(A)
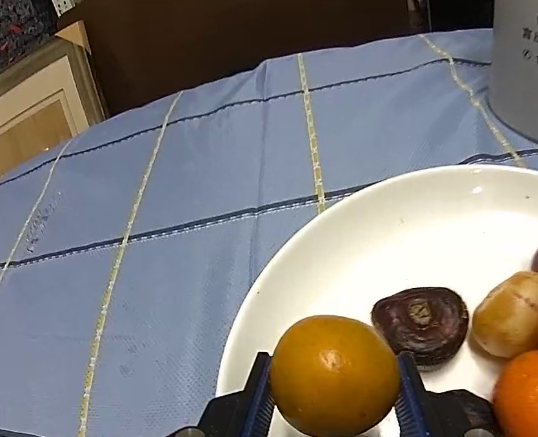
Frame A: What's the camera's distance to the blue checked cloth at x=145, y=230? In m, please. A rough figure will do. Around 0.31 m.
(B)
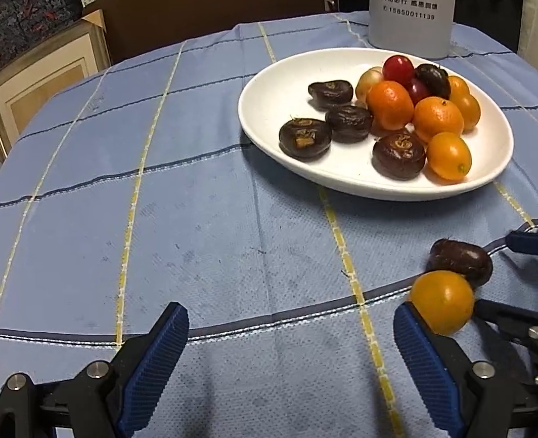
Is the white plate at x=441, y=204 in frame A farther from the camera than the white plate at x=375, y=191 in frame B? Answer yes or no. Yes.
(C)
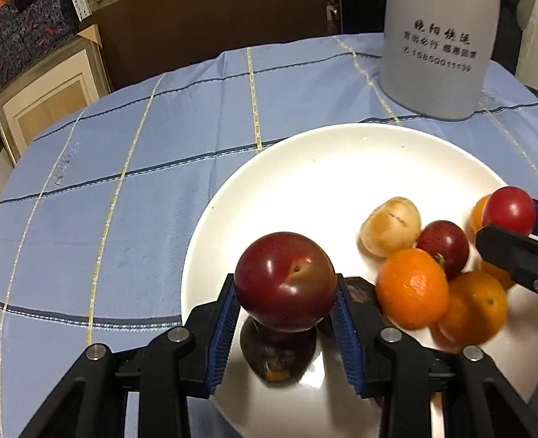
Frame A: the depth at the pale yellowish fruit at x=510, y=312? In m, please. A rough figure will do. Around 0.13 m.
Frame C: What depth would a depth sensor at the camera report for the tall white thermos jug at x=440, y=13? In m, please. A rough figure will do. Around 0.18 m.
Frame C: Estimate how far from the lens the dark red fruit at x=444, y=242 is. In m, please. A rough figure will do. Around 0.14 m.
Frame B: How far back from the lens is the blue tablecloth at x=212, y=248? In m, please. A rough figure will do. Around 0.21 m.
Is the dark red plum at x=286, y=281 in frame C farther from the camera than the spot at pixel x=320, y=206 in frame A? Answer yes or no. No.
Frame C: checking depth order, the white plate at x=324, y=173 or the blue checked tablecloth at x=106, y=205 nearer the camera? The white plate.
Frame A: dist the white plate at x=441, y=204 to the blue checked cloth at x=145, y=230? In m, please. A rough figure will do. Around 0.22 m.
